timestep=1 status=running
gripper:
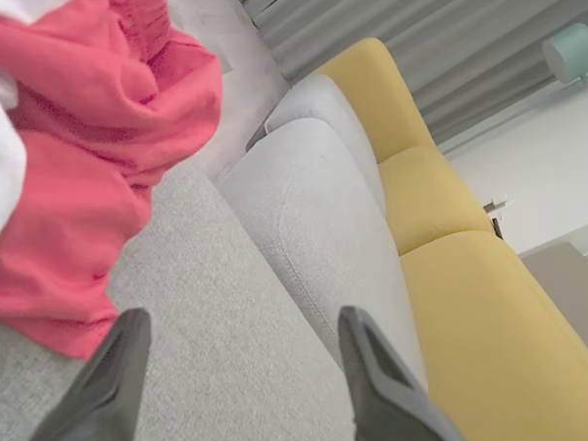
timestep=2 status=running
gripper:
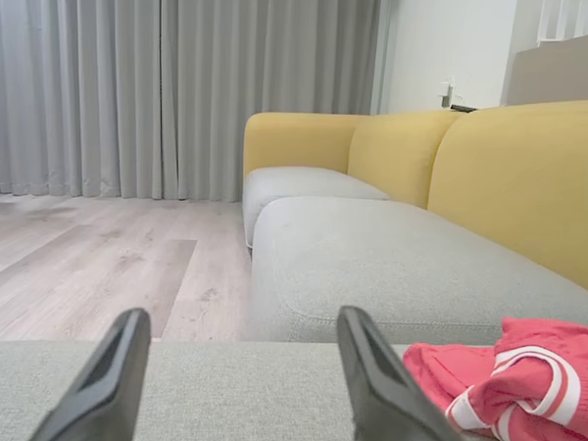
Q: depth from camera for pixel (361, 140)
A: 268.5 centimetres.
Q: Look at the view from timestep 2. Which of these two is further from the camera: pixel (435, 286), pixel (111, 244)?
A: Pixel (111, 244).
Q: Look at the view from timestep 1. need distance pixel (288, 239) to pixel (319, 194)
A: 24.0 centimetres.
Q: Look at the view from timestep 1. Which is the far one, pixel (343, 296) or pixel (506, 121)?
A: Pixel (506, 121).
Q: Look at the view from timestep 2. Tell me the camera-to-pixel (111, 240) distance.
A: 232.8 centimetres.
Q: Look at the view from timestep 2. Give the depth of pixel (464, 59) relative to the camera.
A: 230.3 centimetres.
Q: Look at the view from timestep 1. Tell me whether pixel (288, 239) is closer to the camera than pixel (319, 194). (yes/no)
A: Yes.
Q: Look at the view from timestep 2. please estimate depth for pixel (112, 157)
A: 363.3 centimetres.
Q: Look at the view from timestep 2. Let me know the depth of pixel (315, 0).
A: 366.6 centimetres.
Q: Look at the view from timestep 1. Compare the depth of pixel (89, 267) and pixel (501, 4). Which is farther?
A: Pixel (501, 4).
